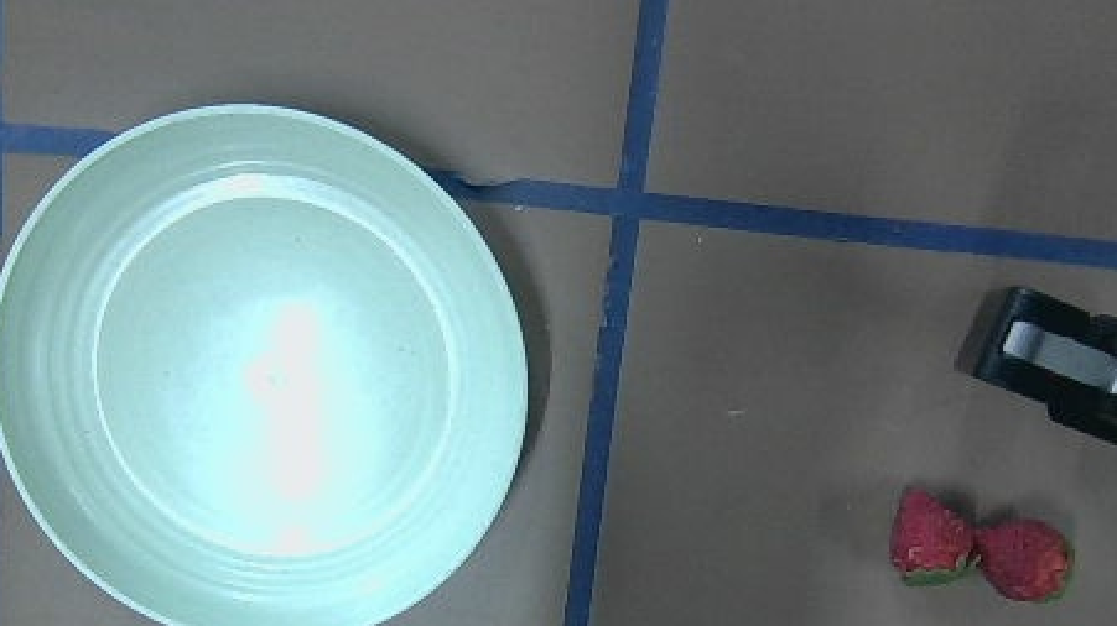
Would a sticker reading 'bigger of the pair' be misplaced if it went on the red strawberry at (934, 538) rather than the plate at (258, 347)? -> yes
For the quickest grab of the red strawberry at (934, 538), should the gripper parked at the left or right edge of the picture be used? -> right
